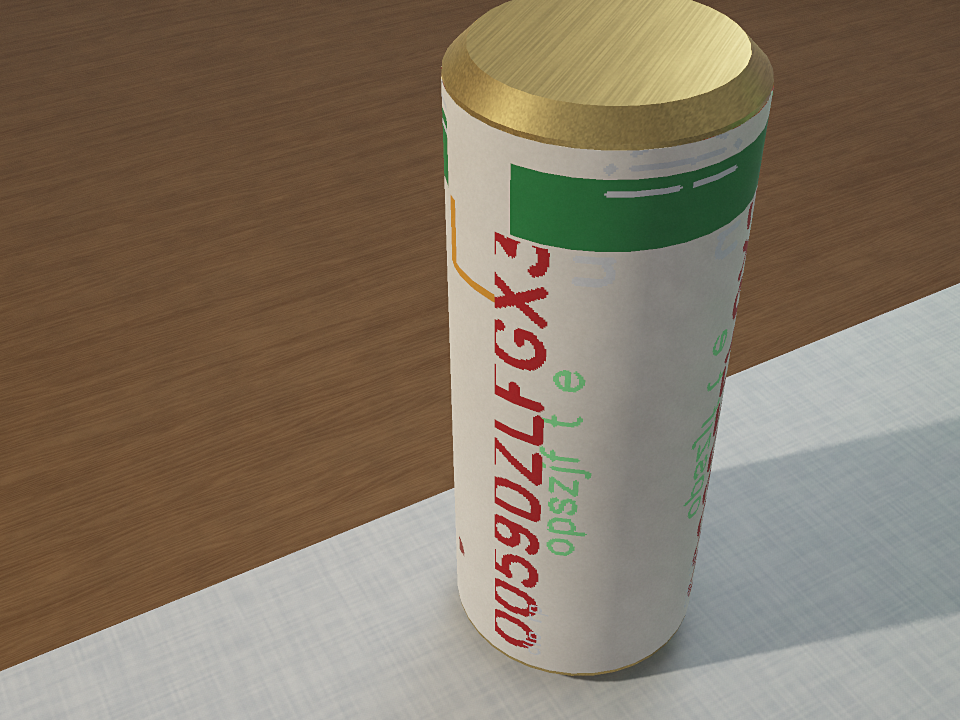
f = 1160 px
[request] Do you think pixel x=912, y=699 or pixel x=734, y=303 is closer to the camera?
[reply] pixel x=734, y=303
[request] Where along the depth axis is the can at x=592, y=311, counting from the camera?
[reply] 7.3 inches
[request] Hey, which is nearer the camera, pixel x=519, y=147 or pixel x=396, y=642?
[reply] pixel x=519, y=147
[request] From this vantage point, how far off is pixel x=452, y=523?
[reply] 11.2 inches
[request] Do you think pixel x=634, y=514 or pixel x=817, y=325 is closer to the camera?
[reply] pixel x=634, y=514
[request] What is the Euclidean distance between pixel x=817, y=325 and pixel x=396, y=642?
[reply] 65.9 inches
